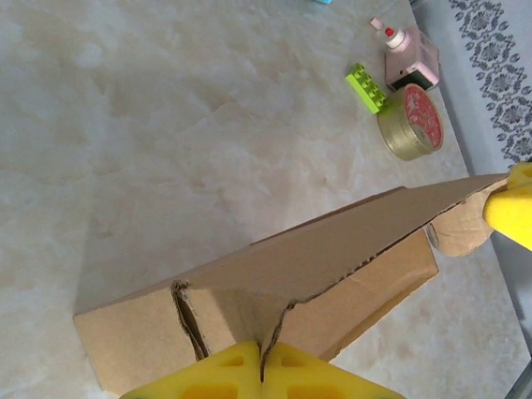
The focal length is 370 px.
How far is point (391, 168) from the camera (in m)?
0.49
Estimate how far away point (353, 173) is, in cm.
43.6
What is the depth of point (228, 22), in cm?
36.8
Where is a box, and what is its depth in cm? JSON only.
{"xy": [309, 286], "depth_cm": 8.3}
